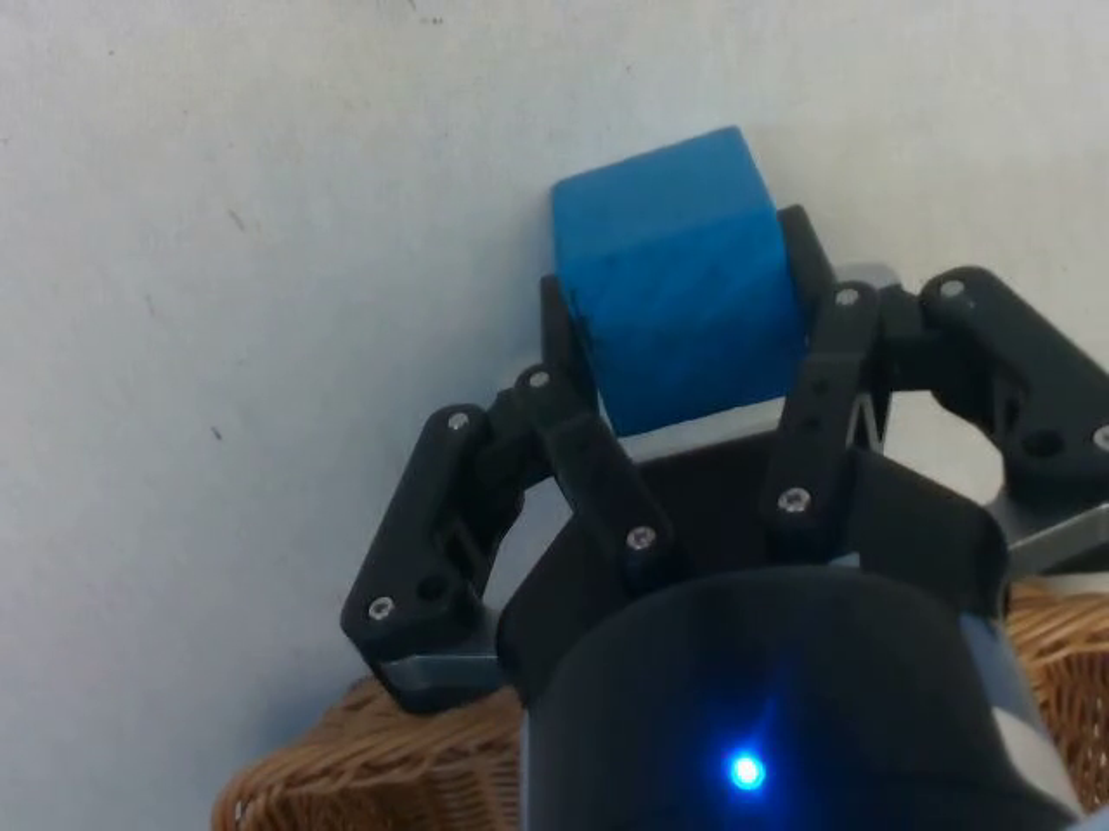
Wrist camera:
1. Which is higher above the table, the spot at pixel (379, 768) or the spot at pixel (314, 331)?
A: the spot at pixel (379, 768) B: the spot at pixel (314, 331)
A
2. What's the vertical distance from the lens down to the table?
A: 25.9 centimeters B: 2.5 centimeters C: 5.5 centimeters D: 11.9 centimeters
A
